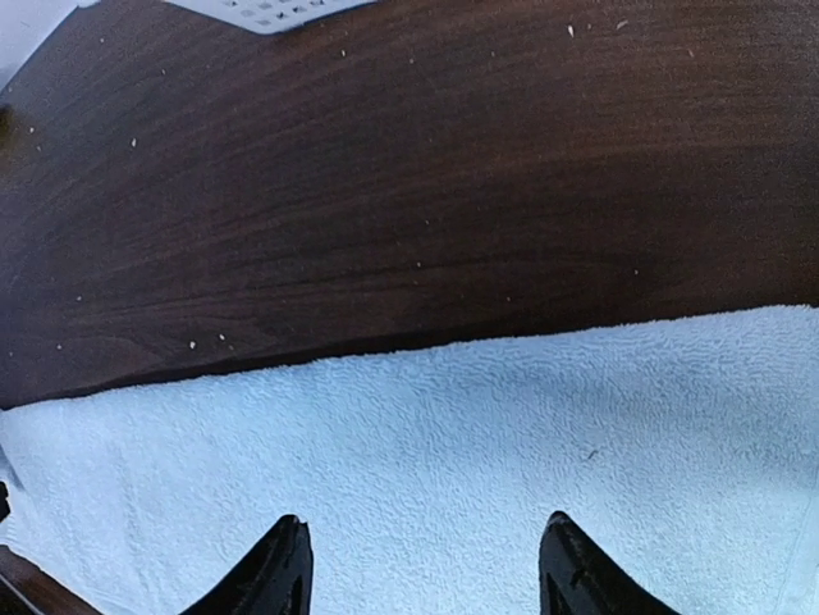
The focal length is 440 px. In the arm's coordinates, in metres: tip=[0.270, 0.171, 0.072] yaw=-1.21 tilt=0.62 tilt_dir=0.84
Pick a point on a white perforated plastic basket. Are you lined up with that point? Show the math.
White perforated plastic basket: pixel (257, 16)
Spot straight below the gripper: (473, 476)
Error right in the image ≈ -0.089 m
Error up in the image ≈ 0.207 m
Image right, in the arm's axes = (cos(yaw), sin(yaw)) = (cos(-1.21), sin(-1.21)) = (0.353, -0.936)
Image up, in the arm's axes = (-sin(yaw), cos(yaw)) = (0.936, 0.353)
Move = error right · image right + error up · image up = -0.089 · (0.353, -0.936) + 0.207 · (0.936, 0.353) = (0.162, 0.156) m
Goal = tip + move = (0.270, 0.171) + (0.162, 0.156) = (0.432, 0.327) m
Length of the move = √(0.162² + 0.156²) = 0.225 m
Lined up (within 0.02 m)? 0.225 ≥ 0.02, so no
